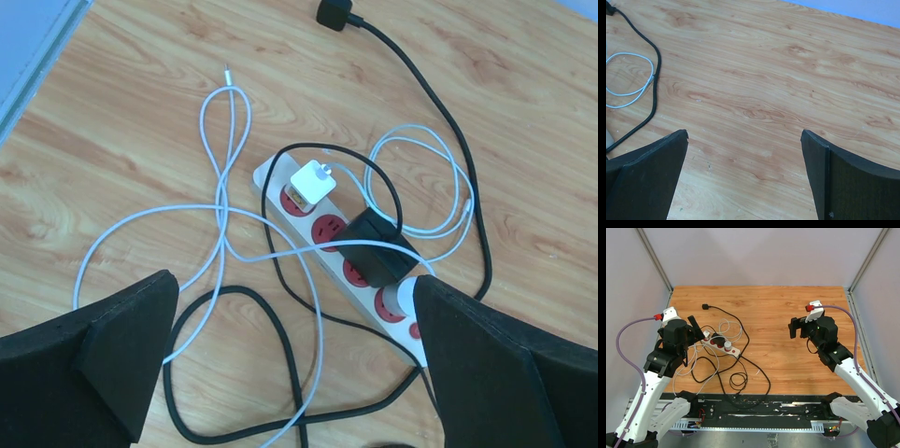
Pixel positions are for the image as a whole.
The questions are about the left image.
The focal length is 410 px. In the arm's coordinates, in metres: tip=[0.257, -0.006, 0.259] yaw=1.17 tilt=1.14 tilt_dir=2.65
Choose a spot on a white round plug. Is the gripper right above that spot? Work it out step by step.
White round plug: at (396, 298)
Where the gripper would land: (248, 311)
Gap right in the picture ≈ 0.123 m
Gap up in the picture ≈ 0.012 m
Picture right, in the arm's axes = (cos(yaw), sin(yaw)) = (cos(1.17), sin(1.17)) = (0.390, 0.921)
Picture up, in the arm's axes = (-sin(yaw), cos(yaw)) = (-0.921, 0.390)
Move = gap right * picture right + gap up * picture up = 0.123 * (0.390, 0.921) + 0.012 * (-0.921, 0.390) = (0.037, 0.118) m
New position = tip + move = (0.257, -0.006) + (0.037, 0.118) = (0.294, 0.112) m
Length of the move = sqrt(0.037^2 + 0.118^2) = 0.124 m
Lined up (within 0.02 m)? 0.124 >= 0.02, so no
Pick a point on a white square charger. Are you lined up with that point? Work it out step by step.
White square charger: at (313, 180)
Where the gripper would land: (248, 311)
Gap right in the picture ≈ 0.046 m
Gap up in the picture ≈ 0.112 m
Picture right, in the arm's axes = (cos(yaw), sin(yaw)) = (cos(1.17), sin(1.17)) = (0.390, 0.921)
Picture up, in the arm's axes = (-sin(yaw), cos(yaw)) = (-0.921, 0.390)
Move = gap right * picture right + gap up * picture up = 0.046 * (0.390, 0.921) + 0.112 * (-0.921, 0.390) = (-0.085, 0.086) m
New position = tip + move = (0.257, -0.006) + (-0.085, 0.086) = (0.172, 0.080) m
Length of the move = sqrt((-0.085)^2 + 0.086^2) = 0.121 m
Lined up (within 0.02 m)? 0.121 >= 0.02, so no
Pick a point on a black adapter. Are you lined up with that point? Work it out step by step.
Black adapter: at (376, 252)
Where the gripper would land: (248, 311)
Gap right in the picture ≈ 0.093 m
Gap up in the picture ≈ 0.045 m
Picture right, in the arm's axes = (cos(yaw), sin(yaw)) = (cos(1.17), sin(1.17)) = (0.390, 0.921)
Picture up, in the arm's axes = (-sin(yaw), cos(yaw)) = (-0.921, 0.390)
Move = gap right * picture right + gap up * picture up = 0.093 * (0.390, 0.921) + 0.045 * (-0.921, 0.390) = (-0.005, 0.103) m
New position = tip + move = (0.257, -0.006) + (-0.005, 0.103) = (0.252, 0.097) m
Length of the move = sqrt((-0.005)^2 + 0.103^2) = 0.103 m
Lined up (within 0.02 m)? 0.103 >= 0.02, so no
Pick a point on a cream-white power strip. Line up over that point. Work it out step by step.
Cream-white power strip: at (279, 192)
Where the gripper would land: (248, 311)
Gap right in the picture ≈ 0.022 m
Gap up in the picture ≈ 0.112 m
Picture right, in the arm's axes = (cos(yaw), sin(yaw)) = (cos(1.17), sin(1.17)) = (0.390, 0.921)
Picture up, in the arm's axes = (-sin(yaw), cos(yaw)) = (-0.921, 0.390)
Move = gap right * picture right + gap up * picture up = 0.022 * (0.390, 0.921) + 0.112 * (-0.921, 0.390) = (-0.095, 0.064) m
New position = tip + move = (0.257, -0.006) + (-0.095, 0.064) = (0.162, 0.058) m
Length of the move = sqrt((-0.095)^2 + 0.064^2) = 0.115 m
Lined up to begin with (within 0.02 m)? 0.115 >= 0.02, so no
